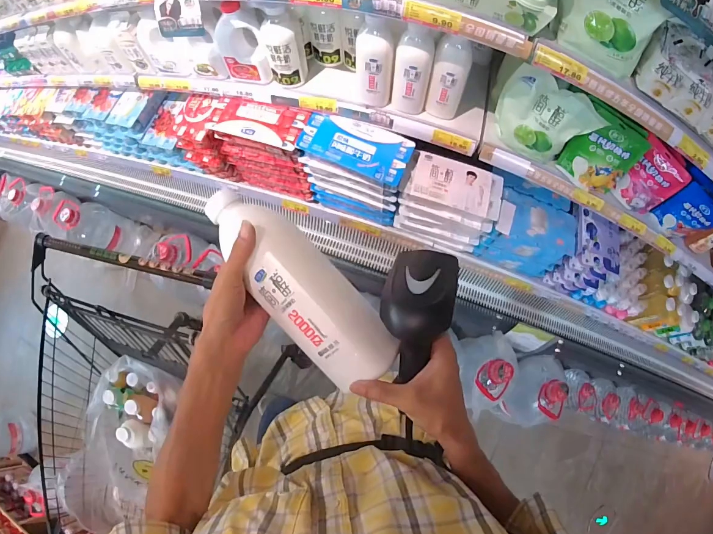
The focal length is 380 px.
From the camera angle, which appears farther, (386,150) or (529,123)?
(386,150)

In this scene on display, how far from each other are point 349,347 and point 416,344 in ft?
0.211

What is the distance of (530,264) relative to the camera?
1009 millimetres

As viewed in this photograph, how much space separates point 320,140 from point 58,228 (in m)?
1.064

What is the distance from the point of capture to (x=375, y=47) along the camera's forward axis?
2.013 feet

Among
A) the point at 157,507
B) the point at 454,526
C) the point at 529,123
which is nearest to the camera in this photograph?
the point at 454,526

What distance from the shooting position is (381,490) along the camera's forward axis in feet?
1.033

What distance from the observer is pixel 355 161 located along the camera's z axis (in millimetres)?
810

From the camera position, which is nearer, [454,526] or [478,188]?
[454,526]

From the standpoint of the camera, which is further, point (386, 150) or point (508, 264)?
point (508, 264)

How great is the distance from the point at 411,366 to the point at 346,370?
64mm

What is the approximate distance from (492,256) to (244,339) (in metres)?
0.846

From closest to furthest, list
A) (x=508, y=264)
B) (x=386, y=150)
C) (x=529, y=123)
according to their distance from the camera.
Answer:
(x=529, y=123)
(x=386, y=150)
(x=508, y=264)

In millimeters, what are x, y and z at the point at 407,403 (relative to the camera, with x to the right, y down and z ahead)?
(52, 129, 340)

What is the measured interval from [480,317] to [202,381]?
37.31 inches

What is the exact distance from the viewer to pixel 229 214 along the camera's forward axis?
373 mm

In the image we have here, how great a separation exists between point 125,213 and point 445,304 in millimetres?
1490

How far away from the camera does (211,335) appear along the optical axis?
13.53 inches

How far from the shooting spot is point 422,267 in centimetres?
36.0

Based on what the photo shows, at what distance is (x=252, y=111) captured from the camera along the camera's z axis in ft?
2.735

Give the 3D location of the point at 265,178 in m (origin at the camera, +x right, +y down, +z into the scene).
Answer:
(-0.261, -0.260, 1.055)

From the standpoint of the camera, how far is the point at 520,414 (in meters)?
1.101

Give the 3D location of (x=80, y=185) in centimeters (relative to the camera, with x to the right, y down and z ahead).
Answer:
(-115.0, -36.6, 125.2)
